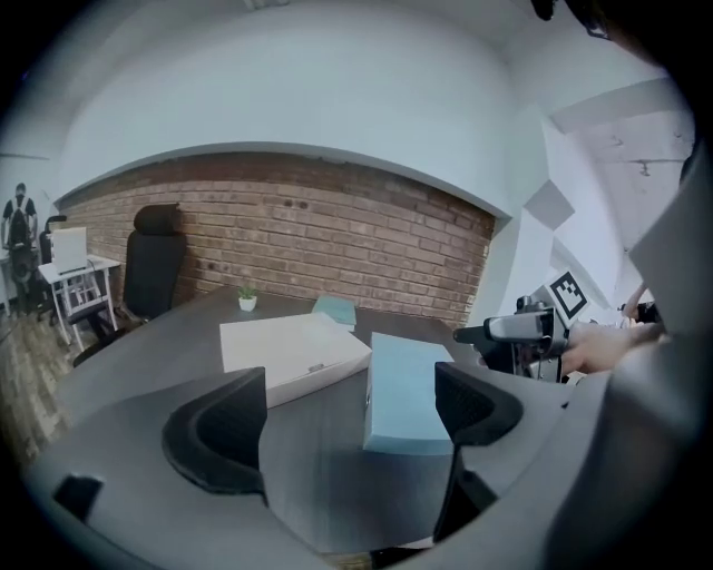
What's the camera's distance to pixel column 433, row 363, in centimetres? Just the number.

38.5

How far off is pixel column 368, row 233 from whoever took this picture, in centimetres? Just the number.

77.1

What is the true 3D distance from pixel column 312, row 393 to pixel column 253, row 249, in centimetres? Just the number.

70.0

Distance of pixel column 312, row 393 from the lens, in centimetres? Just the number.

30.8

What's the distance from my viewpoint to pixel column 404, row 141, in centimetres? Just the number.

55.6

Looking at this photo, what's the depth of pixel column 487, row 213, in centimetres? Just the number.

79.9

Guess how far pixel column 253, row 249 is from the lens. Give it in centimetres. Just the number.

73.2

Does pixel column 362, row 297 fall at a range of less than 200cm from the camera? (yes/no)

yes

